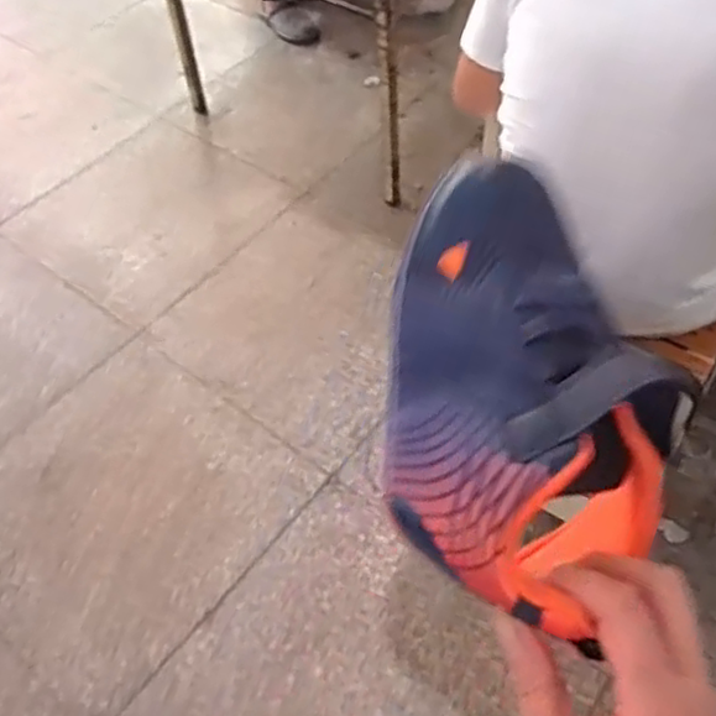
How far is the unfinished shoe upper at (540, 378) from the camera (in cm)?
39.8
